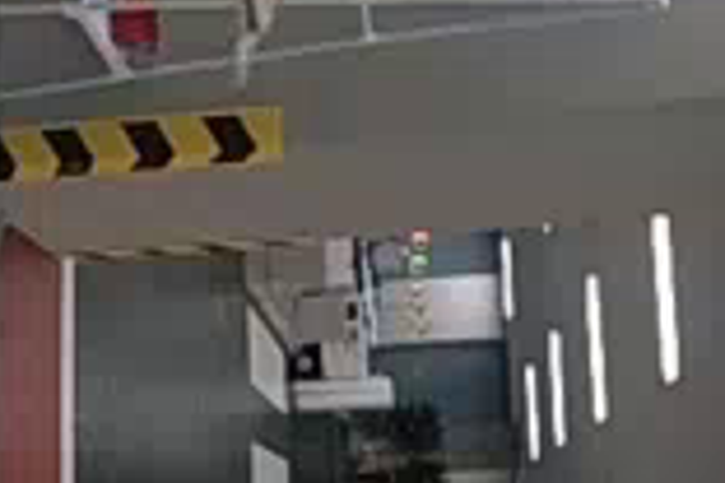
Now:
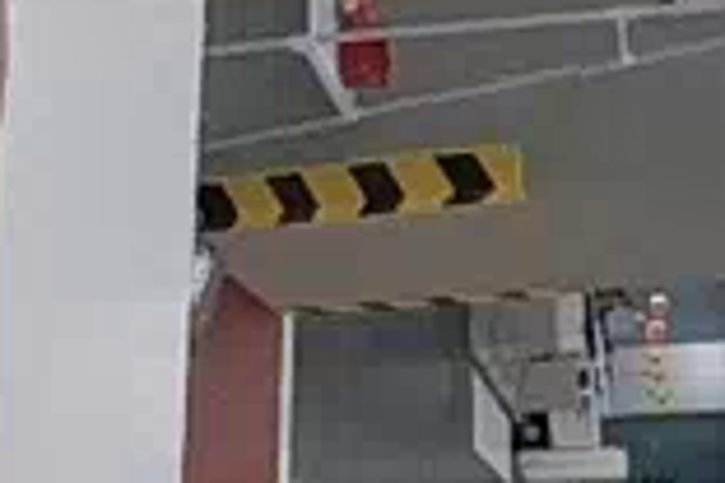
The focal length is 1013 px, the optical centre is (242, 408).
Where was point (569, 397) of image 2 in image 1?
[338, 329]
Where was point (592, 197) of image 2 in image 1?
[344, 160]
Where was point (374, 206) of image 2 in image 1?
[145, 161]
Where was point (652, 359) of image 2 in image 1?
[415, 293]
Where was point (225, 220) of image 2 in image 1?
[4, 170]
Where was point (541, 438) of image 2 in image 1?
[313, 369]
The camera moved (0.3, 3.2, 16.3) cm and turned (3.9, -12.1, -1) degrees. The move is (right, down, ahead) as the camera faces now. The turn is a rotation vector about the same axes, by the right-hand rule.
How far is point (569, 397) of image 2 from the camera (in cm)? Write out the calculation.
Same point in image 1: (338, 329)
Lens distortion: small
Without the rotation = (338, 329) rotated by (-3.9, 12.1, 1) degrees = (562, 400)
Disparity in x = 562 − 569 = -7 px, too small to triangulate
Depth by eye ≈ 855.0 cm
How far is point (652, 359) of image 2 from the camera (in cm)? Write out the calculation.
Same point in image 1: (415, 293)
Lens distortion: small
Without the rotation = (415, 293) rotated by (-3.9, 12.1, 1) degrees = (647, 363)
Disparity in x = 647 − 652 = -5 px, too small to triangulate
Depth by eye ≈ 1286.3 cm
